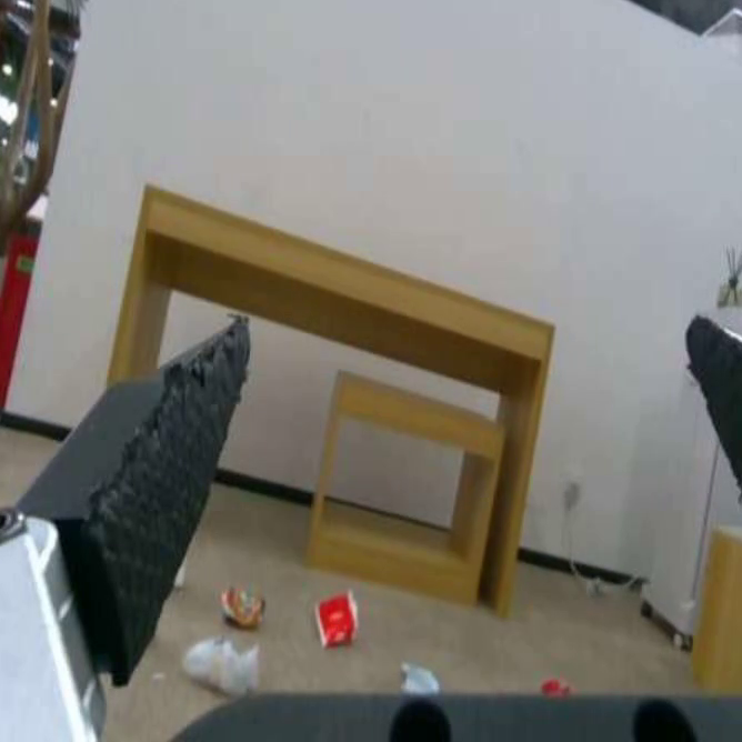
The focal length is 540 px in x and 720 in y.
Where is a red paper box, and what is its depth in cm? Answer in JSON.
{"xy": [337, 620], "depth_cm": 129.0}
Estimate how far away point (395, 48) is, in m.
2.199
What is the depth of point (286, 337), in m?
2.160
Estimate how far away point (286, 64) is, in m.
2.127
